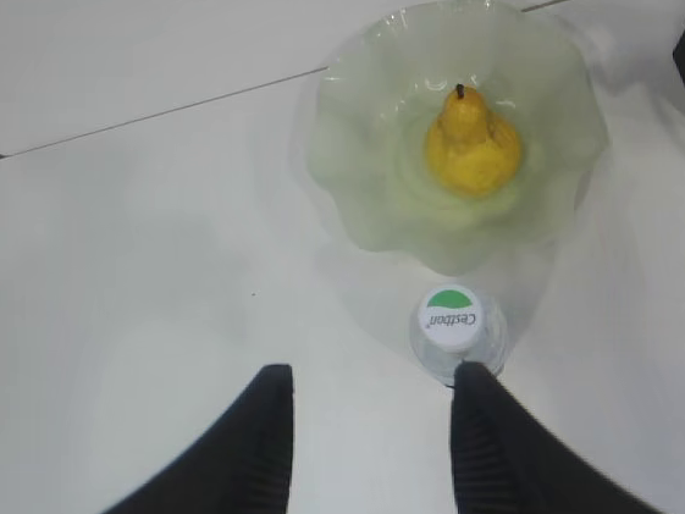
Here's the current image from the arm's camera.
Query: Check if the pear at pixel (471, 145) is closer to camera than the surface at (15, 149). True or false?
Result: true
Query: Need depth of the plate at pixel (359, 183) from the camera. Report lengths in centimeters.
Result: 47.6 cm
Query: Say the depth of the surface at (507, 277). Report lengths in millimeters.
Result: 461 mm
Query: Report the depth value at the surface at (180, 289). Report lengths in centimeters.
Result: 52.0 cm
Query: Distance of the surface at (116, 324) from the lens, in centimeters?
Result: 52.6 cm
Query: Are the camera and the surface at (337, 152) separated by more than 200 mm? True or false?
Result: true
